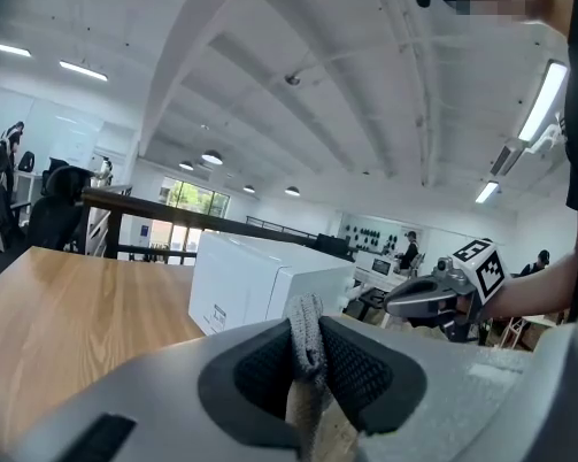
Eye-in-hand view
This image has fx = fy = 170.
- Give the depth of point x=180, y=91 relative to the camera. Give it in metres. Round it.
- 3.4 metres
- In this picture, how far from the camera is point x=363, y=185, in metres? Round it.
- 5.6 metres
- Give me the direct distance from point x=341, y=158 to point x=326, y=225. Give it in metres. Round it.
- 2.5 metres
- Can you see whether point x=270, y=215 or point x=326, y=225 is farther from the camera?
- point x=270, y=215
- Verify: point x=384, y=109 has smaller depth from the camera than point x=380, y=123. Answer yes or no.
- yes
